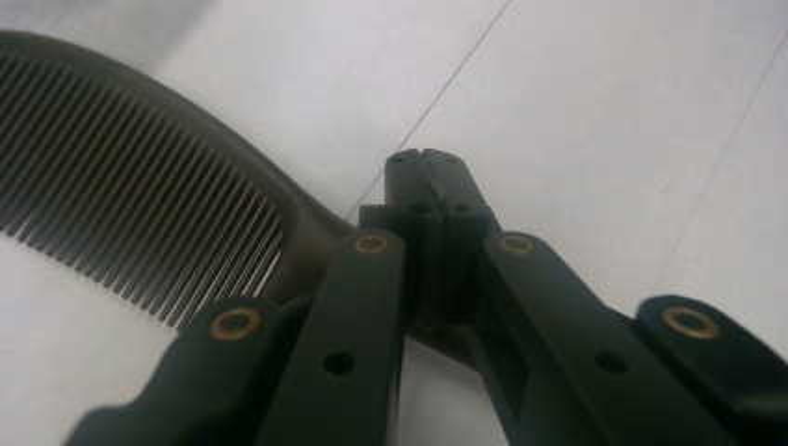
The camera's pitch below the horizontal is 78 deg.
